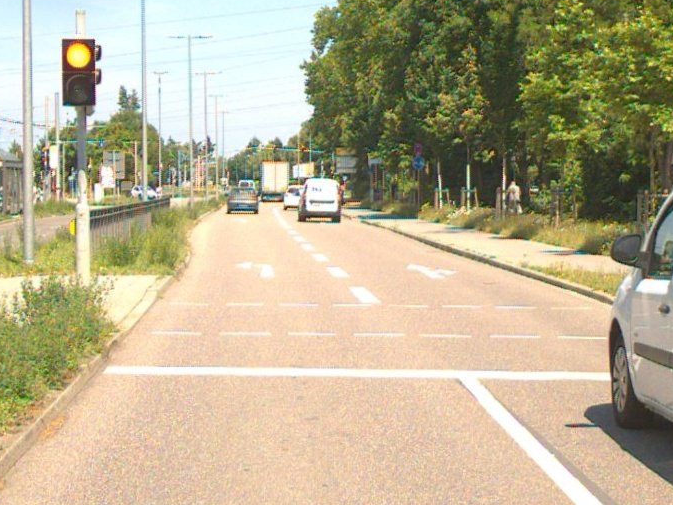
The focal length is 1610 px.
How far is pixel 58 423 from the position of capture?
34.0 feet

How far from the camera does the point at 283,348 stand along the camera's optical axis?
50.1 feet

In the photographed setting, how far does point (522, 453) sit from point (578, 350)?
625 cm

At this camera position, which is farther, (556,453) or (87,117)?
(87,117)

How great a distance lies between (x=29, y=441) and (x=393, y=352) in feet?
20.5

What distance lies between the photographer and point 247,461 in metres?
9.08

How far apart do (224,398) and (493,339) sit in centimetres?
546

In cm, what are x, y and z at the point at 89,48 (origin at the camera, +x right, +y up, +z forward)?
(-282, 223, 1841)

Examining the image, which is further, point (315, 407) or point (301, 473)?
point (315, 407)

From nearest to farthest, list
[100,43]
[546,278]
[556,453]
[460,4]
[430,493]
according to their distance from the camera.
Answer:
[430,493], [556,453], [100,43], [546,278], [460,4]

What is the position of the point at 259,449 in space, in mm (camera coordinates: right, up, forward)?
(-449, -1088, 9418)

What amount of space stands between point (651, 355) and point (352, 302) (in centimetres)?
1124

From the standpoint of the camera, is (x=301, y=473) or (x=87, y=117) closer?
(x=301, y=473)

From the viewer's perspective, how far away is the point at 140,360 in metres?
14.1

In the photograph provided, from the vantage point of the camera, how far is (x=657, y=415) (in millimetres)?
10521

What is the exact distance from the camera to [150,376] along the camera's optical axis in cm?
1296

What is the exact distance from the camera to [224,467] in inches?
348

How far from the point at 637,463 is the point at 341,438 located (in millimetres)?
1839

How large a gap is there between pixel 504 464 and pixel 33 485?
2.60m

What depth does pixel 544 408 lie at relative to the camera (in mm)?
11317

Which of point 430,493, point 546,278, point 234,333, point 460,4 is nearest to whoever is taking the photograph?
point 430,493

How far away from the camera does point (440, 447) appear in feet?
31.8

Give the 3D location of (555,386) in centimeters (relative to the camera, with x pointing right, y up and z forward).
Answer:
(168, -98, 1246)
